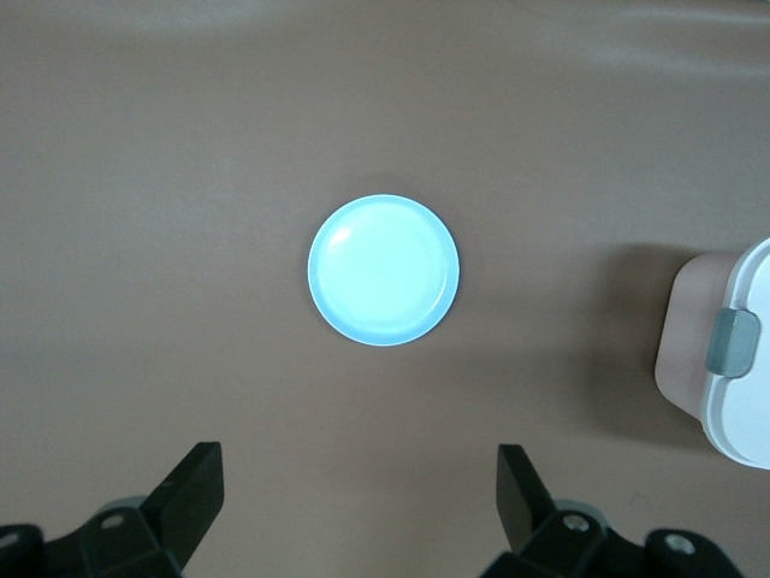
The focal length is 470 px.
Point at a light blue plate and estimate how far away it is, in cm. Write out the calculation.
Pixel: (383, 264)
Opposite edges: (308, 269), (458, 269)
Span in pixels = 458 - 308 = 150 px
Physical span ≈ 18.6 cm
Depth = focal length · physical span / span in pixels = 470 · 18.6 / 150 = 58.3 cm
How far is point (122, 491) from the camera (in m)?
0.615
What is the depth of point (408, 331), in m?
0.588
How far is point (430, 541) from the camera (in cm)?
62.4
